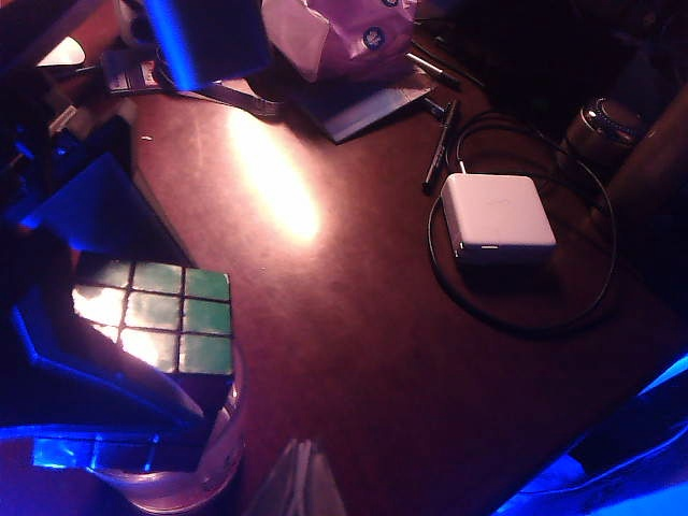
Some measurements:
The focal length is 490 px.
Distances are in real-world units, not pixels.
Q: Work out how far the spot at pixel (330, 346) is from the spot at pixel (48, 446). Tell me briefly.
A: Estimated: 7.8 inches.
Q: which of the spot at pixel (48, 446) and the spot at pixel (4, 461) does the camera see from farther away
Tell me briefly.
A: The spot at pixel (4, 461) is the farther one.
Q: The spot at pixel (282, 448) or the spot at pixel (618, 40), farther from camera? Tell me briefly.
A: The spot at pixel (618, 40) lies farther out.
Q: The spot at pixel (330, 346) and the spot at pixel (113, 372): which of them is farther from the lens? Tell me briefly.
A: The spot at pixel (330, 346), it's more distant.
